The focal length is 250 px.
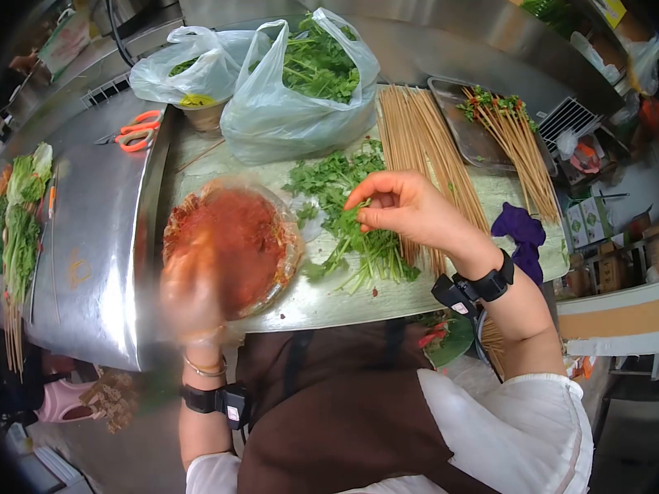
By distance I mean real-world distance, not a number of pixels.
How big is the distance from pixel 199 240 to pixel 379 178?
7.78 inches

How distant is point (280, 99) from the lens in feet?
1.034

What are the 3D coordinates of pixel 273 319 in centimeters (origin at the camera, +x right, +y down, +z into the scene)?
(-9.0, 11.6, 38.4)

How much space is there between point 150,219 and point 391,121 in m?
0.504

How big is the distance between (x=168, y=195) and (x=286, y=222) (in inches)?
10.79

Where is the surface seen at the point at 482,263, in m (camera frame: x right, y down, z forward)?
(0.158, 0.017, 0.226)

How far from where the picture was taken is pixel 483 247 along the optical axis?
0.722 ft

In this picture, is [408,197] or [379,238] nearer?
[408,197]

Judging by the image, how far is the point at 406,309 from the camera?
1.319 ft

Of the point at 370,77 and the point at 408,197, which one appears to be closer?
the point at 408,197

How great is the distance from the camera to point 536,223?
0.443 metres

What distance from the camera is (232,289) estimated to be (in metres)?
0.321

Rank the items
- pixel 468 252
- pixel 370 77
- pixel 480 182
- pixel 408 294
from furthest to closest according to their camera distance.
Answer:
pixel 480 182, pixel 408 294, pixel 370 77, pixel 468 252

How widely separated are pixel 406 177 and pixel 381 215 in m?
0.047

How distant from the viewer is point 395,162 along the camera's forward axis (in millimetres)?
460

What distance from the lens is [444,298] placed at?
27.2 centimetres

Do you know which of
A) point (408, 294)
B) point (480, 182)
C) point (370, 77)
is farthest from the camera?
point (480, 182)

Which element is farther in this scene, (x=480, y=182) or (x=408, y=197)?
(x=480, y=182)

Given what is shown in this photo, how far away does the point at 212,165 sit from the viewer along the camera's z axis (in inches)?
17.61

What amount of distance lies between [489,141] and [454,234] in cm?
51.6

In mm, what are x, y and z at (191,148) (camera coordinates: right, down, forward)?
(-293, -208, 448)

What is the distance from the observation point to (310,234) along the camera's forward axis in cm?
41.2

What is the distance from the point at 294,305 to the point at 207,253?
0.184 m
